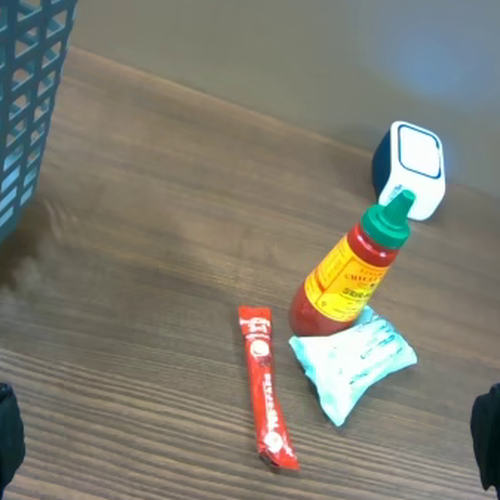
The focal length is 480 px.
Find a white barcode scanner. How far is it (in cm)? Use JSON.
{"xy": [410, 158], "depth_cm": 68.7}
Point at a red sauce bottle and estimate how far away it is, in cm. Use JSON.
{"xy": [334, 294], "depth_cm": 43.8}
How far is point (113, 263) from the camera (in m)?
0.465
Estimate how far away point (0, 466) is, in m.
0.089
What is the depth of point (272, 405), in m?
0.403
